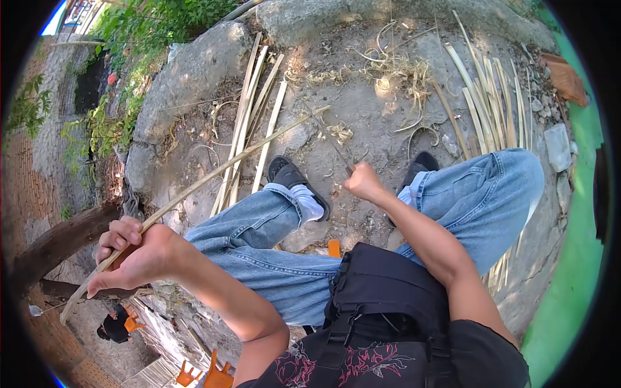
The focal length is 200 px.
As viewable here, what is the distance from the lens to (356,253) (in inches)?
13.89

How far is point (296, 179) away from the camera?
663 millimetres

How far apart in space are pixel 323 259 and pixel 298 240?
326 mm

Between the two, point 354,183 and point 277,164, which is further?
point 277,164

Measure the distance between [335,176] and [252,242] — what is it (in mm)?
388

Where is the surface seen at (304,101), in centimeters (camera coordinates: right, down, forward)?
(0.1, -33.1, 65.9)

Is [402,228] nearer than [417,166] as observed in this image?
Yes

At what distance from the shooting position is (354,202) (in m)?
0.68

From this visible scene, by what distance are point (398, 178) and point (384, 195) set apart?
0.986ft

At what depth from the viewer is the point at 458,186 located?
34.0 cm

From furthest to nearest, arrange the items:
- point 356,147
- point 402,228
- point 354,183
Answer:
point 356,147
point 354,183
point 402,228

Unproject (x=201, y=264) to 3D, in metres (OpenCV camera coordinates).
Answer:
(-0.127, 0.087, 0.215)

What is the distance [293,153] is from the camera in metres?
0.70

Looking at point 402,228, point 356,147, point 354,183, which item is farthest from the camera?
point 356,147

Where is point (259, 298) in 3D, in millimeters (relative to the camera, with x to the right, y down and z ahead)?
(-73, 169, 288)

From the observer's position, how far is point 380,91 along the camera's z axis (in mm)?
587

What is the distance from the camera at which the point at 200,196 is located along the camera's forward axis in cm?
80.8

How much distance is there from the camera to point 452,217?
0.31 meters

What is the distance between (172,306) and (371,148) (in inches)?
66.87

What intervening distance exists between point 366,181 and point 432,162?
32.3 centimetres

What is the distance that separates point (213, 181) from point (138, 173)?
0.49m

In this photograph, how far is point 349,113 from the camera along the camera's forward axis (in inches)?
25.05
